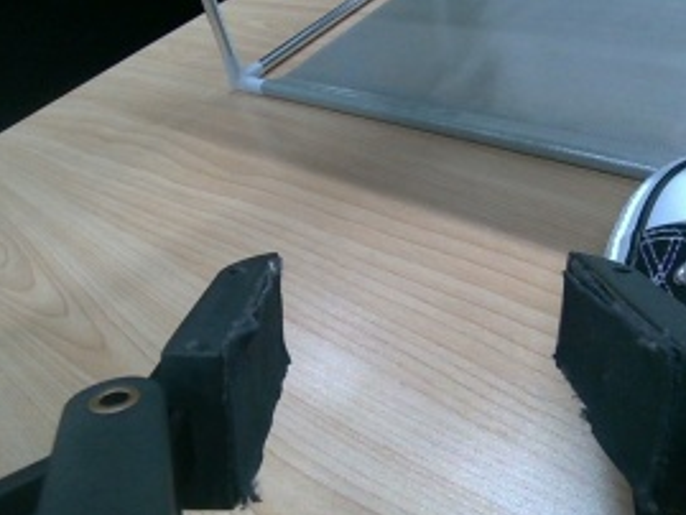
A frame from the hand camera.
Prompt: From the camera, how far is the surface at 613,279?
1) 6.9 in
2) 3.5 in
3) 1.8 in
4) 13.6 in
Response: 2

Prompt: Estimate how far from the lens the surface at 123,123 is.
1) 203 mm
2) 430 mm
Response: 2

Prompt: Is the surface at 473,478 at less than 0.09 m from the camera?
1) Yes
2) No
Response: 2

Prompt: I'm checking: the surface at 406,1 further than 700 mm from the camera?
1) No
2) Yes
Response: 1

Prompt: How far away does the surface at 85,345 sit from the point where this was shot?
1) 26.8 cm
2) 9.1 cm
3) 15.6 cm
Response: 1

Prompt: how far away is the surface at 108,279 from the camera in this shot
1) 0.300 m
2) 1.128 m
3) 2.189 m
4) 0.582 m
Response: 1

